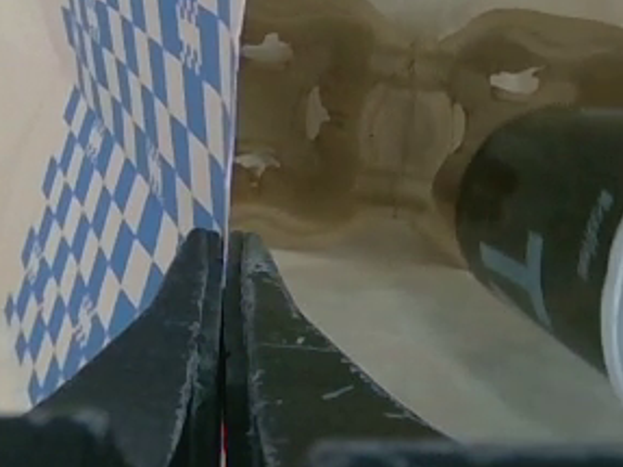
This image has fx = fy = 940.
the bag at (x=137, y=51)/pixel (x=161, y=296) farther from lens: the bag at (x=137, y=51)
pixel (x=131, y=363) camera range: 9.2 cm
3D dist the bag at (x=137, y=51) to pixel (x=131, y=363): 9.3 cm
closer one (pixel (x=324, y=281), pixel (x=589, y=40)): pixel (x=589, y=40)
